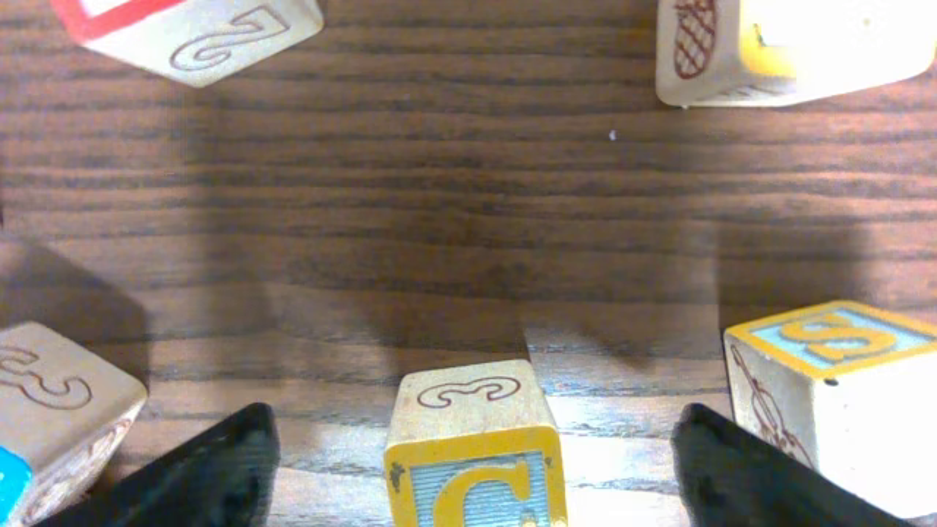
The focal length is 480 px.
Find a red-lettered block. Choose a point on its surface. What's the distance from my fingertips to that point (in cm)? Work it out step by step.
Where the fingertips would meet: at (467, 432), depth ≈ 9.5 cm
Red-lettered block: at (193, 41), depth ≈ 7.7 cm
Ahead = object depth − fingertip depth = 7.7 − 9.5 = -1.8 cm
Right of the fingertips ≈ -4.5 cm
Down from the fingertips ≈ -7.0 cm
Straight-line distance = √(ahead² + right² + down²) = √((-1.8)² + (-4.5)² + (-7.0)²) = 8.5 cm
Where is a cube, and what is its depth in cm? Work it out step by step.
Position in the image: (473, 461)
Opposite edges: (385, 457), (559, 441)
Apparent size = √((559 − 385)² + (457 − 441)²) = 175 px
Real size ≈ 2.9 cm
Distance from the camera = focal length × real size / apparent size = 480 × 2.9 / 175 = 8.0 cm
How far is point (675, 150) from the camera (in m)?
0.101
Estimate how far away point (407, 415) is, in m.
0.088
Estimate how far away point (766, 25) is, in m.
0.068
